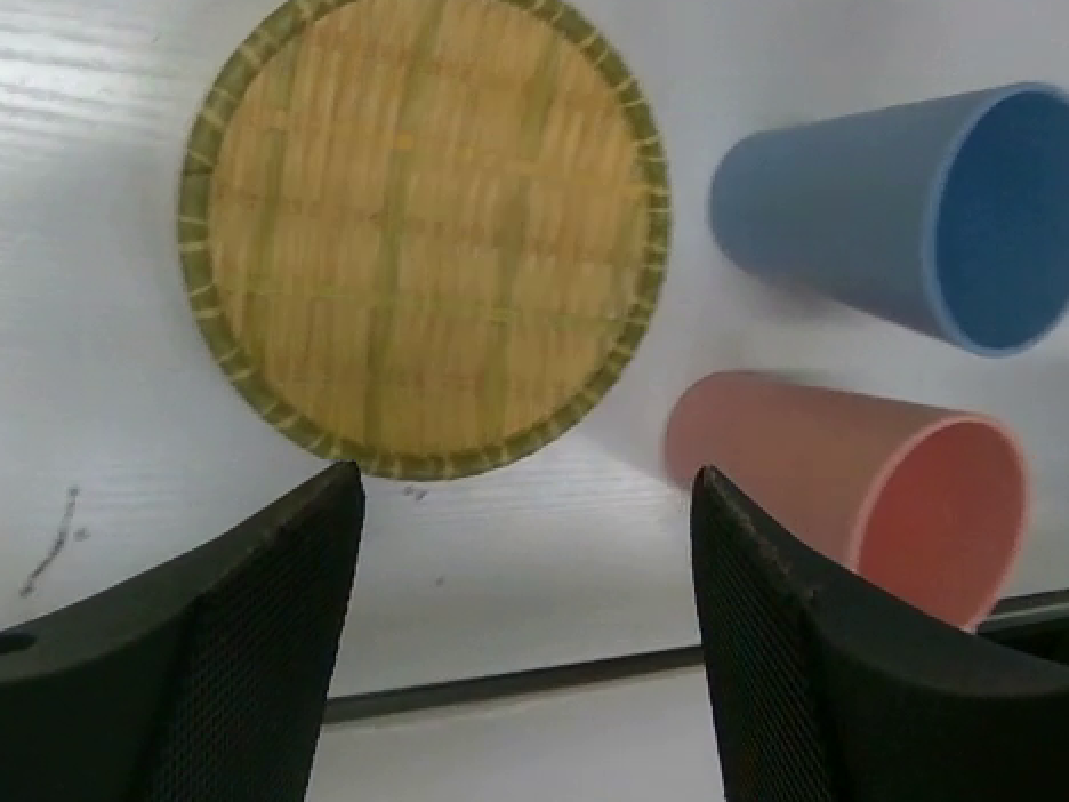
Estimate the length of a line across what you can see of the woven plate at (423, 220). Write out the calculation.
True span ≈ 17.6 cm
Edges: (179, 218), (668, 218)
Apparent span = 668 - 179 = 489 px
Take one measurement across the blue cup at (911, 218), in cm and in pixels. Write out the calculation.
True span ≈ 7.9 cm
Edges: (890, 107), (933, 334)
Apparent span = √((933 - 890)² + (334 - 107)²) = 231 px
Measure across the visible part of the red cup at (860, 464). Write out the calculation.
True span ≈ 13.8 cm
Edges: (701, 381), (1019, 547)
Apparent span = √((1019 - 701)² + (547 - 381)²) = 359 px
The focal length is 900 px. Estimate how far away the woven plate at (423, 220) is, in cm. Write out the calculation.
Depth = focal length × true span / apparent span = 900 × 17.6 / 489 = 32.4 cm
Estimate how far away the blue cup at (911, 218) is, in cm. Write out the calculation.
Depth = focal length × true span / apparent span = 900 × 7.9 / 231 = 30.8 cm
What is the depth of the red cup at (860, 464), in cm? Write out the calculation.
Depth = focal length × true span / apparent span = 900 × 13.8 / 359 = 34.6 cm
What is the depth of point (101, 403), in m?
0.289
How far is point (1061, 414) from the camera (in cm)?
52.8
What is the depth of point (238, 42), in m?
0.284
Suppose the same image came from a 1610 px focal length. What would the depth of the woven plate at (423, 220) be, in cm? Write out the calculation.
Depth = focal length × true span / apparent span = 1610 × 17.6 / 489 = 57.9 cm
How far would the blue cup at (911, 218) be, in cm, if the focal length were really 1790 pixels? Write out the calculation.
Depth = focal length × true span / apparent span = 1790 × 7.9 / 231 = 61.2 cm
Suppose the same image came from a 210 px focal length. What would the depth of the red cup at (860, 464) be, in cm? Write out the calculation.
Depth = focal length × true span / apparent span = 210 × 13.8 / 359 = 8.1 cm
